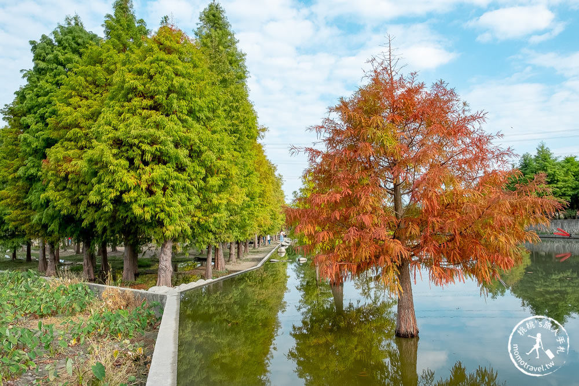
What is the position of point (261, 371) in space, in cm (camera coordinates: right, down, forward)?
(-55, 356, 738)

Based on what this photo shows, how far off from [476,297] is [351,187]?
8666 millimetres

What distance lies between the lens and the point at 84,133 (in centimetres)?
1688

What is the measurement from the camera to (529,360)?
24.8ft

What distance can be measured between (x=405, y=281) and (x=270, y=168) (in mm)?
23488

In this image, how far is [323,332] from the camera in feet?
32.7

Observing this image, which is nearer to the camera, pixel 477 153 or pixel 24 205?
pixel 477 153

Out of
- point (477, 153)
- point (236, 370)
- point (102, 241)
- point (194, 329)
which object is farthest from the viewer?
point (102, 241)

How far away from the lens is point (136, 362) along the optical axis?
23.9 feet

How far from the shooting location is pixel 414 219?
29.5 ft

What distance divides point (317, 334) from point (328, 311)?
8.42 ft

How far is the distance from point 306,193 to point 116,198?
8.73m

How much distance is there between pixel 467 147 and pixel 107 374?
8852mm

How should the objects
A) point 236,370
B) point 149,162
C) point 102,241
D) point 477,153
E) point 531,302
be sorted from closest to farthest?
1. point 236,370
2. point 477,153
3. point 531,302
4. point 149,162
5. point 102,241

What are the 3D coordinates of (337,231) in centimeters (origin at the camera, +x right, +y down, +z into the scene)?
(123, 100, 951)

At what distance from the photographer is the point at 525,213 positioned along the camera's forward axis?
778 centimetres

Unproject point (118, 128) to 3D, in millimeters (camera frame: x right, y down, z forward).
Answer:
(-6748, -2543, 14625)

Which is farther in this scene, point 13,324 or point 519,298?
point 519,298

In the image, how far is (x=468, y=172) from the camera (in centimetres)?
890

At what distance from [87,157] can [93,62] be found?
6.84m

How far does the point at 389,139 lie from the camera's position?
8.68m

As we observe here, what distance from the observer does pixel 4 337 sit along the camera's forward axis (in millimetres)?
7121

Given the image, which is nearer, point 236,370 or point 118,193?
point 236,370
